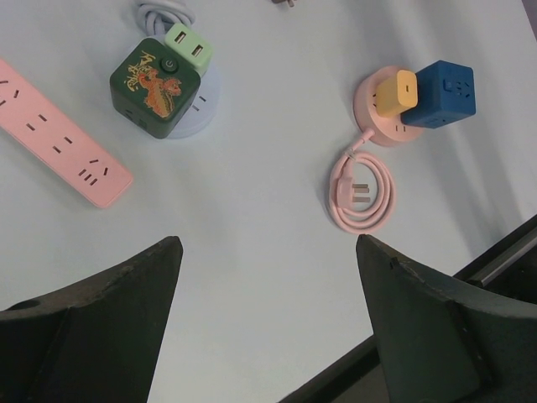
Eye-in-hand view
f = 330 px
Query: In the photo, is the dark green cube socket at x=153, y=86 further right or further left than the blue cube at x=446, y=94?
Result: left
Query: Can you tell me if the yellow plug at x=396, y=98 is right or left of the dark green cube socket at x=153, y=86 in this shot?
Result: right
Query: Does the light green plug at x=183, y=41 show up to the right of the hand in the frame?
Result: no
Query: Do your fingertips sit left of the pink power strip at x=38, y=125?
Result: no
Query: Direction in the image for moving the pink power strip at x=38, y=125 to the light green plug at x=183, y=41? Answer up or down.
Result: up
